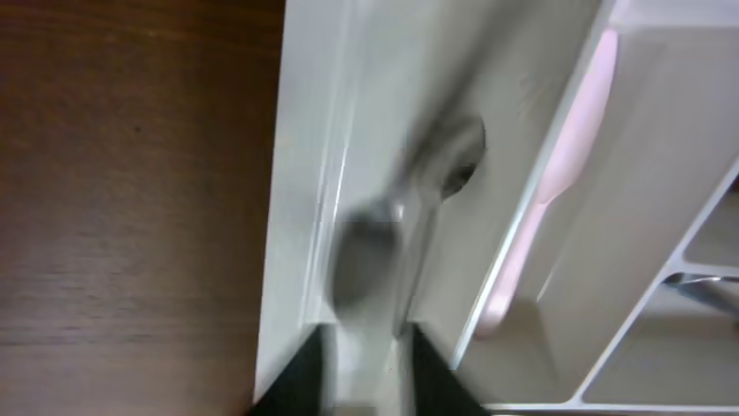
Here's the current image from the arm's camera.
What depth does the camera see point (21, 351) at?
20.8 centimeters
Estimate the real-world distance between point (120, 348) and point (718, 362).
37.7 centimeters
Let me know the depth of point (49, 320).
20.0 centimeters
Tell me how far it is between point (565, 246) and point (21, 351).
31.5 centimeters
